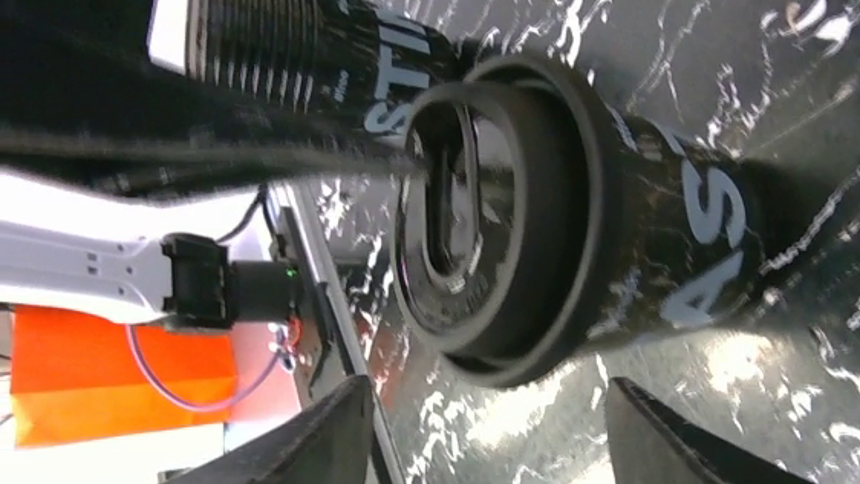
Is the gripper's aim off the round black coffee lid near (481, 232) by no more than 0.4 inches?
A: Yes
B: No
B: No

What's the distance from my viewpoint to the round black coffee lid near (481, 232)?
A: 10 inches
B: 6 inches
B: 6 inches

